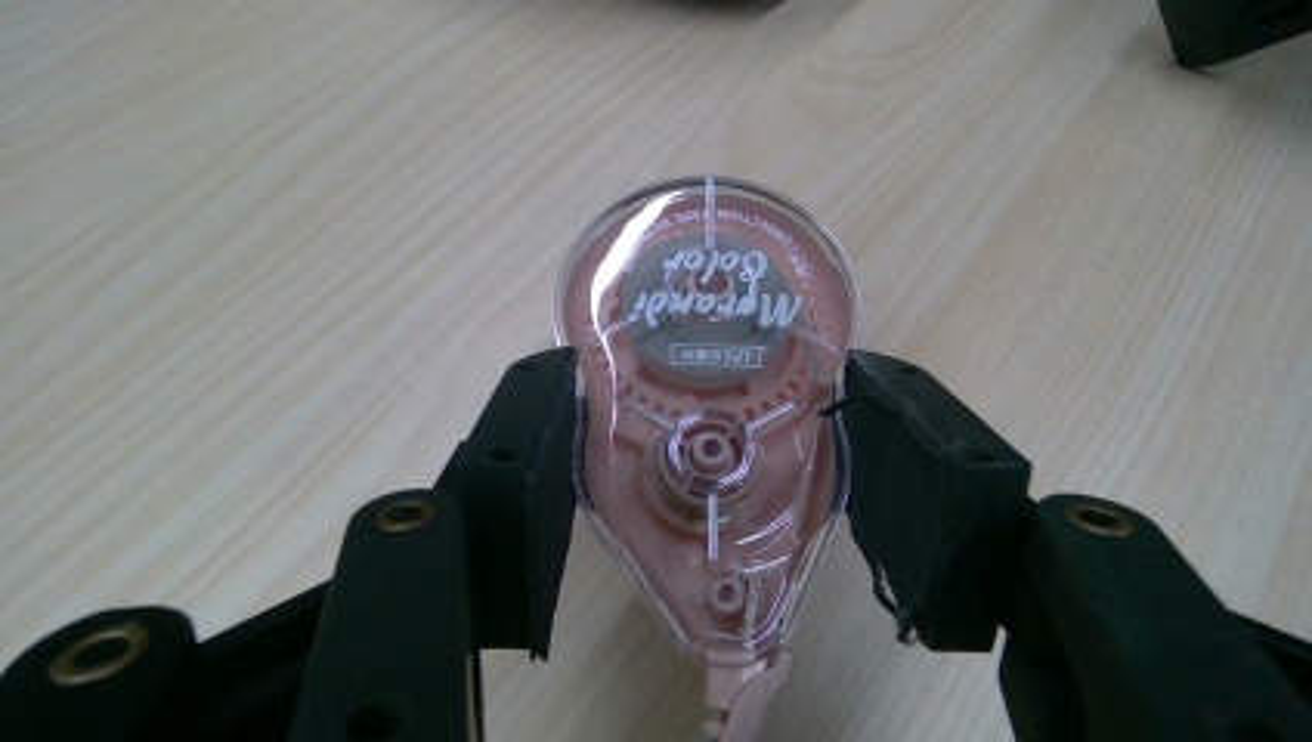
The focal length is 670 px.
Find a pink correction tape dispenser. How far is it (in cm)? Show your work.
Position in the image: (703, 292)
Edges: (580, 459), (843, 459)
Apparent span = 843 − 580 = 263 px
Actual span ≈ 3.5 cm
Depth = focal length × actual span ÷ apparent span = 670 × 3.5 ÷ 263 = 8.9 cm
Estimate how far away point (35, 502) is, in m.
0.144
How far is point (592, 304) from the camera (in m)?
0.099
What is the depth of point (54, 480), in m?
0.146
